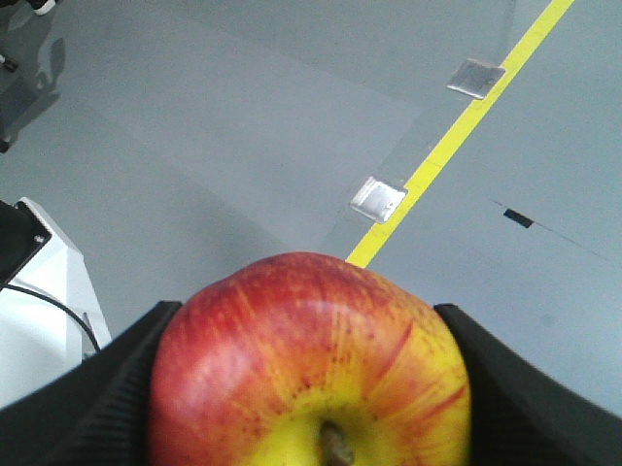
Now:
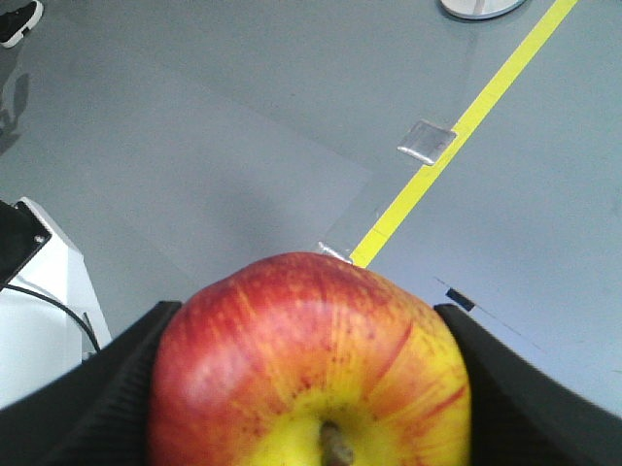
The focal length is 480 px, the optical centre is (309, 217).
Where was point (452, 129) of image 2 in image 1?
[500, 66]
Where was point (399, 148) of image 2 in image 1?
[448, 86]
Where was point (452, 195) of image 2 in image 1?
[504, 125]
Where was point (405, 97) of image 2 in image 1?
[451, 40]
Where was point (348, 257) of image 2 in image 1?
[402, 188]
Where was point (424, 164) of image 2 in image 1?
[474, 99]
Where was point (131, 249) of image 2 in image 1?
[183, 191]
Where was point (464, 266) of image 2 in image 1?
[520, 188]
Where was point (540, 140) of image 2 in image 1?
[589, 71]
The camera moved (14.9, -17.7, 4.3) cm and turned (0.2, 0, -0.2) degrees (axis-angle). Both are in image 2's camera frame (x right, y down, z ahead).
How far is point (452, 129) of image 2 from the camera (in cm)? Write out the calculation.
Same point in image 1: (500, 66)
Lens distortion: small
With the camera's turn undone = (500, 66) rotated by (-0.2, 0, 0.2) degrees = (500, 69)
Shift in y = 69 − 129 = -60 px
Pixels from centre = 69 − 217 = -148 px
Depth = (focal length × move down − pixels from centre × move ahead) ÷ shift = (480 × (-17.7) − (-148) × 4.3) ÷ (-60) = (-8496 − (-636.4)) ÷ (-60) = -7859.6 ÷ (-60) = 131.0 cm
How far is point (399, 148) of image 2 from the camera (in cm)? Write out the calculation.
Same point in image 1: (448, 86)
Lens distortion: small
With the camera's turn undone = (448, 86) rotated by (-0.2, 0, 0.2) degrees = (448, 88)
Shift in y = 88 − 148 = -60 px
Pixels from centre = 88 − 217 = -129 px
Depth = (focal length × move down − pixels from centre × move ahead) ÷ shift = (480 × (-17.7) − (-129) × 4.3) ÷ (-60) = (-8496 − (-554.7)) ÷ (-60) = -7941.3 ÷ (-60) = 132.4 cm
